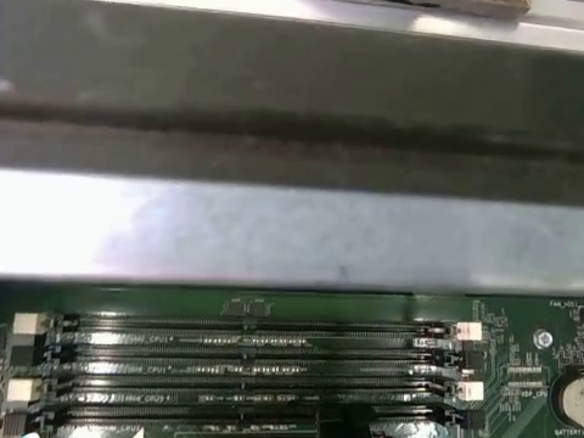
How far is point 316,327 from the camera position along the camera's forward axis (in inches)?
6.99

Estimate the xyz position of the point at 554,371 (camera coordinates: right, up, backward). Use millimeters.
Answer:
(105, -61, -186)

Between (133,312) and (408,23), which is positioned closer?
(133,312)

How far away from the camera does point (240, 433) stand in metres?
0.17

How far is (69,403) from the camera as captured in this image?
0.531 feet

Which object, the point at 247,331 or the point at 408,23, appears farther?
the point at 408,23

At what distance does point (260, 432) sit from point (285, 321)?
1.57 inches

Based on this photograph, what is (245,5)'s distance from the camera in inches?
8.97

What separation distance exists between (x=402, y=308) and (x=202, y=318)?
7.4cm

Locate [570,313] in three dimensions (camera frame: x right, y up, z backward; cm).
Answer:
(11.5, -3.9, -19.2)

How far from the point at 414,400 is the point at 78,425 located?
0.390ft

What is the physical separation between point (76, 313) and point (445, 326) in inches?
5.20

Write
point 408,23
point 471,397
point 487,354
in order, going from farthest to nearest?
point 408,23 > point 487,354 > point 471,397

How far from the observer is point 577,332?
19.1 cm

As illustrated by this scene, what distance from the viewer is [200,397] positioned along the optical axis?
0.17 m

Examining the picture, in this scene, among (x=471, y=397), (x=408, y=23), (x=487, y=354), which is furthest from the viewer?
(x=408, y=23)

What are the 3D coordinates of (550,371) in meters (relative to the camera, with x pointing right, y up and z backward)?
(0.104, -0.061, -0.186)

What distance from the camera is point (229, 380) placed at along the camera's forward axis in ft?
0.56

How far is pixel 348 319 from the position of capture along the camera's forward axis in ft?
0.59

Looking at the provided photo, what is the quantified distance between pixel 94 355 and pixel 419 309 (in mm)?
116

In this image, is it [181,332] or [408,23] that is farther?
[408,23]

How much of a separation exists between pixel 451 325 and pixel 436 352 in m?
0.01

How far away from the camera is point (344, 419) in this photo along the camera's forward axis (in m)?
0.14
